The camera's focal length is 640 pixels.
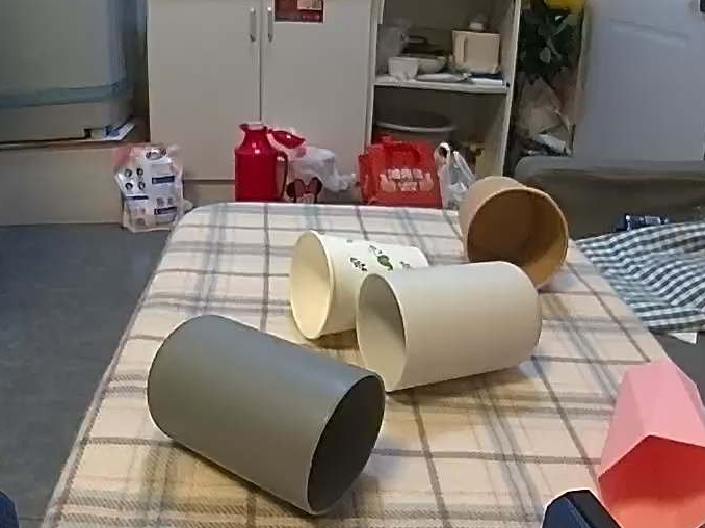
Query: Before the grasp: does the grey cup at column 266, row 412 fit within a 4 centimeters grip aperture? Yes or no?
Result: no
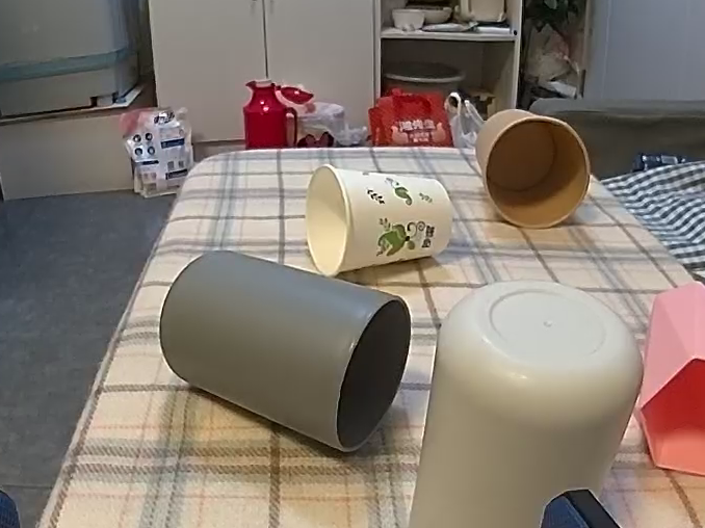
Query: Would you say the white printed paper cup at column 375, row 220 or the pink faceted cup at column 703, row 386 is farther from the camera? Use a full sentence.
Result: Comparing the pink faceted cup at column 703, row 386 and the white printed paper cup at column 375, row 220, the more distant object is the white printed paper cup.
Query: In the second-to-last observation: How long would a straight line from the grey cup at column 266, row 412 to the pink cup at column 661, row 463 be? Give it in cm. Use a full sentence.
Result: Between the grey cup at column 266, row 412 and the pink cup at column 661, row 463, the distance is 18.7 centimeters.
